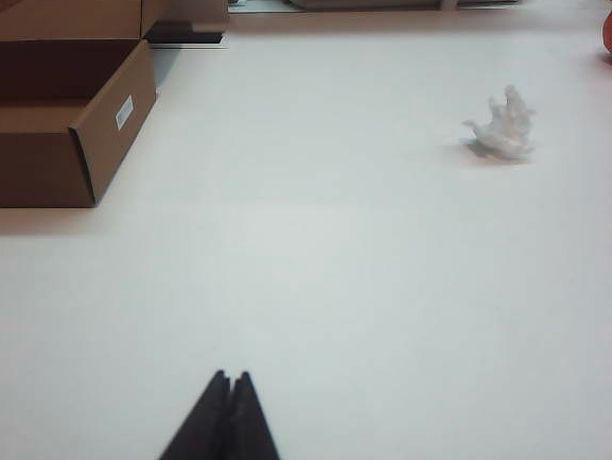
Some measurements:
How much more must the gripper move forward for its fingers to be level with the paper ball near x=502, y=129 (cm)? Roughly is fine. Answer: About 30 cm
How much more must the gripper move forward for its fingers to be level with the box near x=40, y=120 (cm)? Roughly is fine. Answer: About 36 cm
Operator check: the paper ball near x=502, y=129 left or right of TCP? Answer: Right
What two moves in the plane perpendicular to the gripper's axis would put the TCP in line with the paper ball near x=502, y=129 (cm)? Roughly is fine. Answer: Right by 18 cm, down by 7 cm
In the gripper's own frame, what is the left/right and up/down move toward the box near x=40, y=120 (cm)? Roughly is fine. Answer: Left by 22 cm, down by 9 cm
